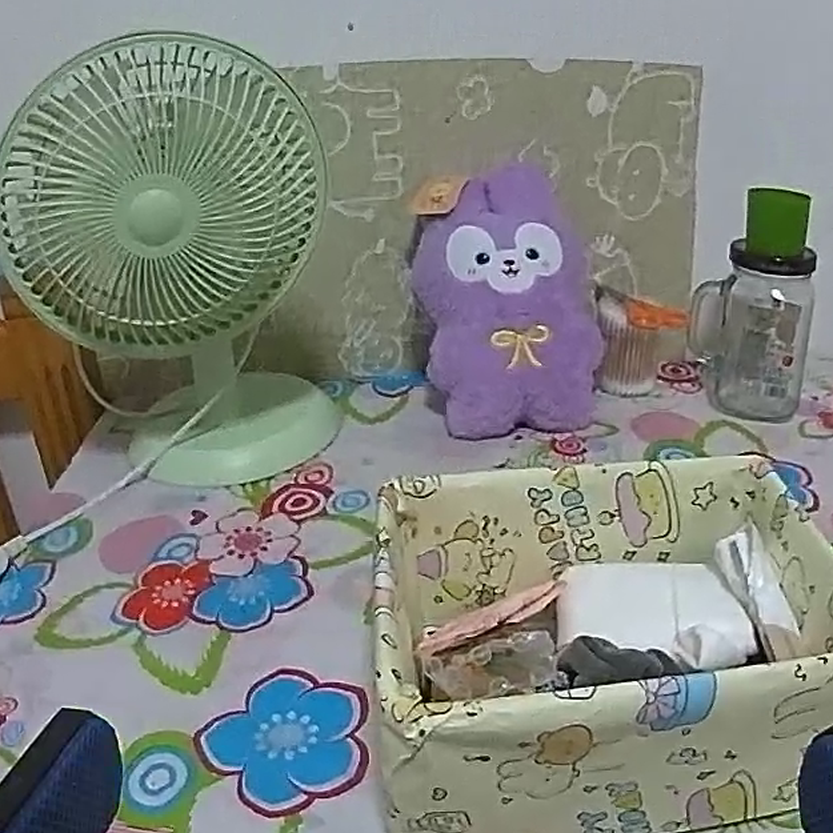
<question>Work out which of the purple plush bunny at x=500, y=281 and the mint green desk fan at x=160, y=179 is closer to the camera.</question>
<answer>The mint green desk fan.</answer>
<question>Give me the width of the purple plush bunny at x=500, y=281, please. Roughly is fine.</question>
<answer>Approximately 13cm.</answer>
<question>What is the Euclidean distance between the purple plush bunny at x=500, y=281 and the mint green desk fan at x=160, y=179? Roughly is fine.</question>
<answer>I'd say 27cm.</answer>
